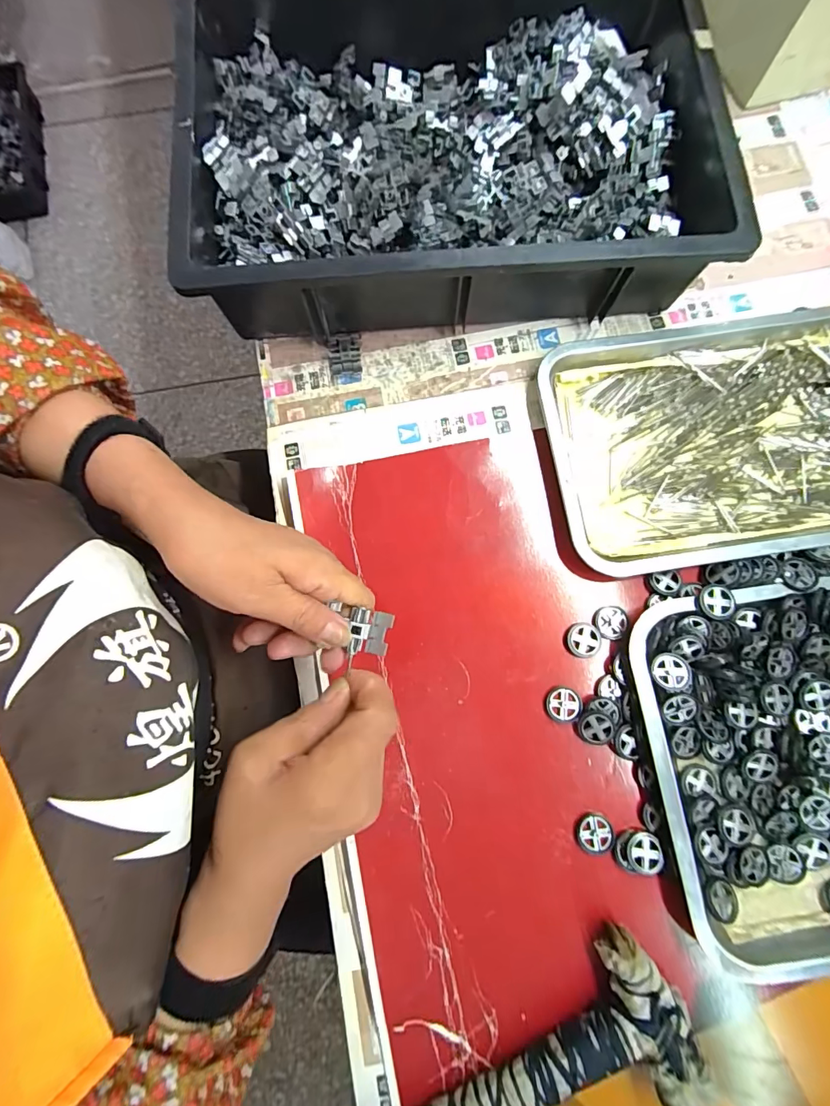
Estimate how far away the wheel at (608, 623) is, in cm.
36.8
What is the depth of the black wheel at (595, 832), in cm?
33.6
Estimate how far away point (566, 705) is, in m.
0.356
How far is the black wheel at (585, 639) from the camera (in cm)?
36.7
